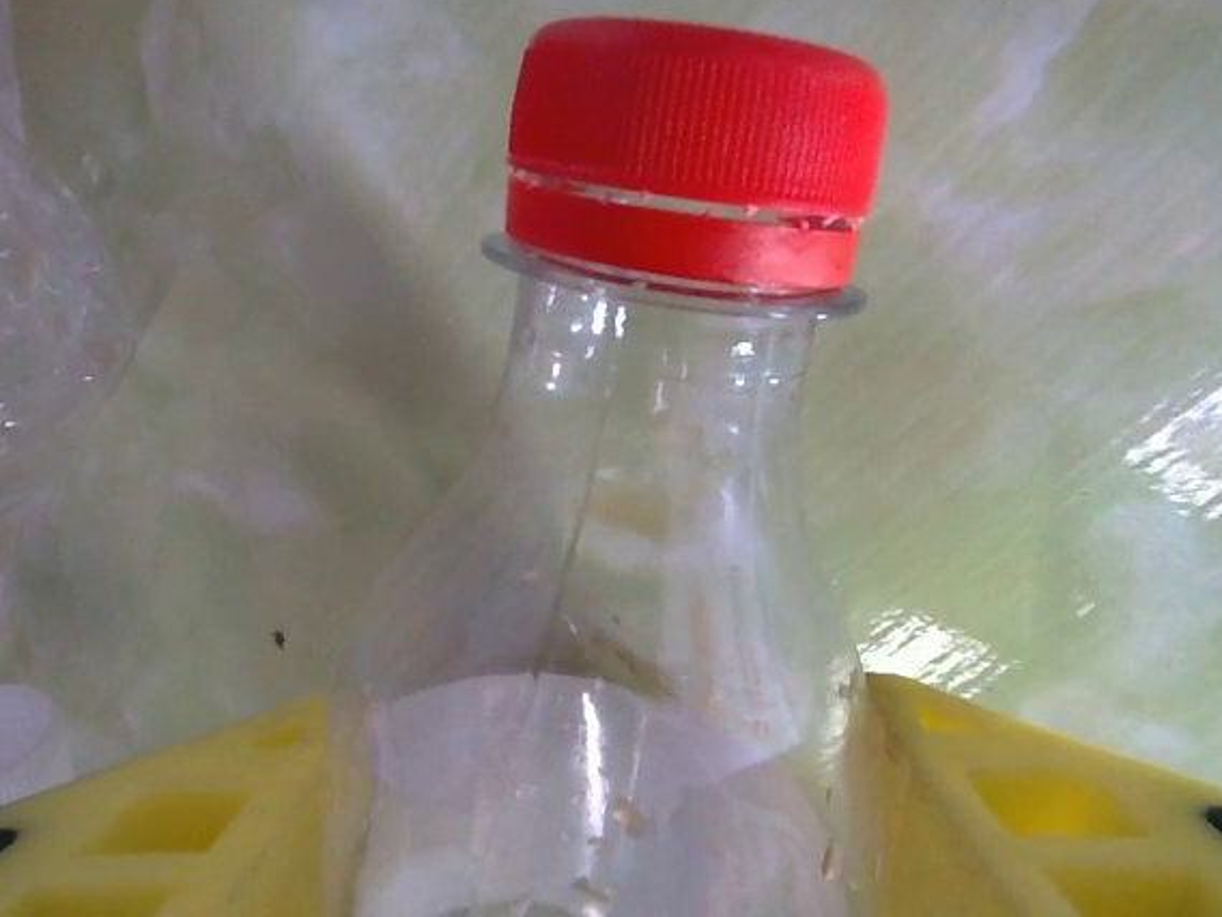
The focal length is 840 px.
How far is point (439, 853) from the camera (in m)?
0.063
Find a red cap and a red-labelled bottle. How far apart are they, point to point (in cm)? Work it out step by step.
Red cap: at (655, 108), depth: about 6.3 cm
Red-labelled bottle: at (601, 713), depth: about 6.5 cm
Difference across the image: about 4.6 cm
Depth difference = 6.5 - 6.3 = 0.2 cm
Straight-line distance = sqrt(difference across the image^2 + depth difference^2) = sqrt(4.6^2 + 0.2^2) = 4.6 cm
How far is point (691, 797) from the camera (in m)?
0.064
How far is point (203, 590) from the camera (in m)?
0.147
